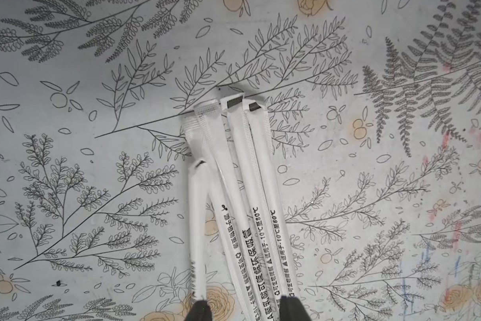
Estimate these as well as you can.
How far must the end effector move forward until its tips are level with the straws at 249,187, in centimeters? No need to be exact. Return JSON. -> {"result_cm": 8}
